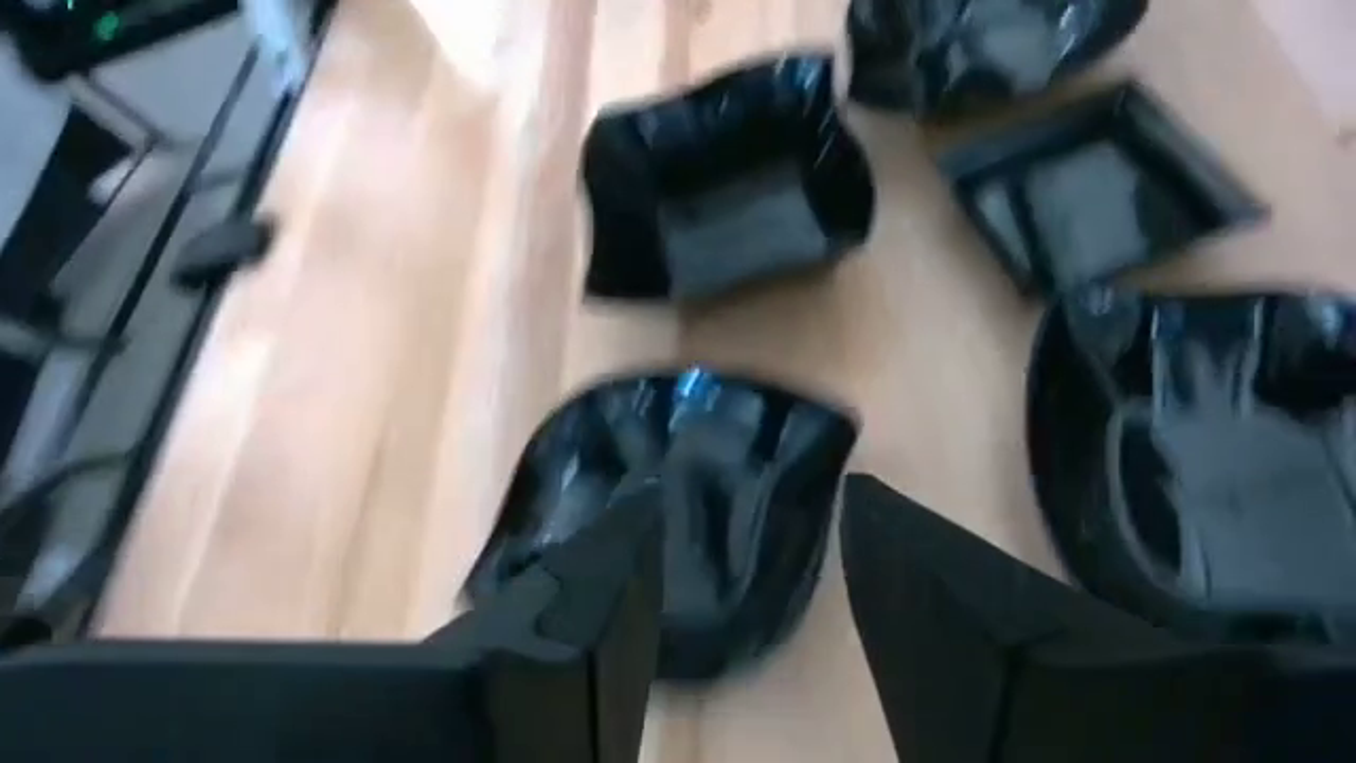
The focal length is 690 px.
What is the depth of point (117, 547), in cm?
26.0
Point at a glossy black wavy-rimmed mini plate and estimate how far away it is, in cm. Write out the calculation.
Position in the image: (727, 172)
Edge pixels: (594, 218), (857, 144)
Size in pixels = √((857 - 594)² + (218 - 144)²) = 273 px
Physical size ≈ 8.7 cm
Depth = focal length · physical size / size in pixels = 690 · 8.7 / 273 = 22.0 cm
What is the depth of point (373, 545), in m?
0.226
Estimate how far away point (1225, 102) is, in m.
0.205
